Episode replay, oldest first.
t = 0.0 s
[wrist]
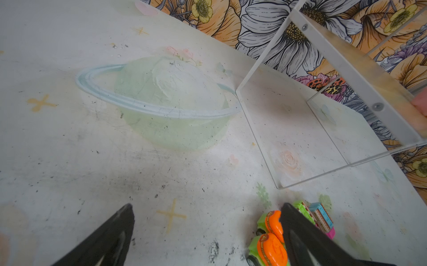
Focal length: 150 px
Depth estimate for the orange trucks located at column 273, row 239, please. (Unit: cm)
15.9
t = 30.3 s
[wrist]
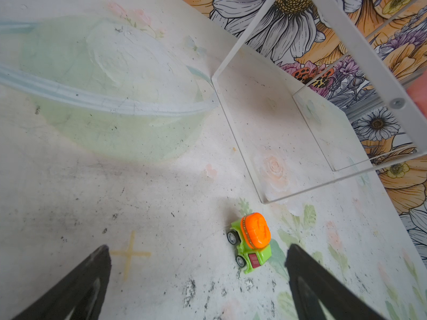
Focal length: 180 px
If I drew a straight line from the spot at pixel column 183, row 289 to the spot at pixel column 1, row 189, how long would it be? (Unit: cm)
14.6
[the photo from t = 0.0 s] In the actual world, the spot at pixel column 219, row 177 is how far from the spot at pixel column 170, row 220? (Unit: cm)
8.1
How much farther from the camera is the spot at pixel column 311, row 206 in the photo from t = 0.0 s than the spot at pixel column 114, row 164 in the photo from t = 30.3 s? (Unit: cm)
6.6
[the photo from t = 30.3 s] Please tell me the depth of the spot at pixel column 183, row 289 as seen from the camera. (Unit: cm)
15.1
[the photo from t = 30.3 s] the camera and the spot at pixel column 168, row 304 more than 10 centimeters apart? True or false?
True
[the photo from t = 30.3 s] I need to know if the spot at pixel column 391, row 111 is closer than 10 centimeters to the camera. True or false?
False
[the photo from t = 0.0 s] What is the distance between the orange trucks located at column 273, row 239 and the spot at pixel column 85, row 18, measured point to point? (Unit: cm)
41.4
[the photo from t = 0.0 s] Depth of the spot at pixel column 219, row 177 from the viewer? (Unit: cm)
21.2
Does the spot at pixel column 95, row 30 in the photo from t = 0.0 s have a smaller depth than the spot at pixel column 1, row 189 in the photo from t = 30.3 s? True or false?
False
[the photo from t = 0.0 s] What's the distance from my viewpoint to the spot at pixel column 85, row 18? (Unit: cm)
25.8
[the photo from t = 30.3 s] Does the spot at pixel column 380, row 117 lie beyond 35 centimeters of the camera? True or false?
True
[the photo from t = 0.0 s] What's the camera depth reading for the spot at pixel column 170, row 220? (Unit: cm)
16.1
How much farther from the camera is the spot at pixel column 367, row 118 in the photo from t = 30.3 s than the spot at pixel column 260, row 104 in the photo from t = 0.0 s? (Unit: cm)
40.4
